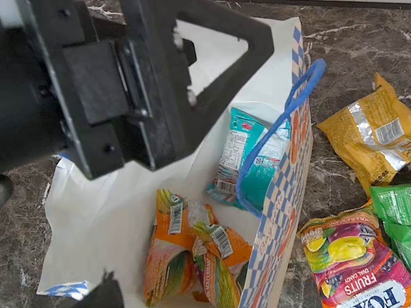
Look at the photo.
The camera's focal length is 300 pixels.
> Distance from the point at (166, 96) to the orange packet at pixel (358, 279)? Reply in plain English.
Around 16 inches, point to point.
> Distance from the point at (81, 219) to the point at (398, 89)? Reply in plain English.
Around 20 inches, point to point.
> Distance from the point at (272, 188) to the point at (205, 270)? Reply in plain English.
Around 8 inches, point to point.
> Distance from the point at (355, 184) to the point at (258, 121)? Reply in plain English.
Around 7 inches, point to point.
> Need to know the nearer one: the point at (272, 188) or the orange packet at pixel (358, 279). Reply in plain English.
Closer: the point at (272, 188)
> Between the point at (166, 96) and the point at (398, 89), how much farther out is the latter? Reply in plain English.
About 14 inches.
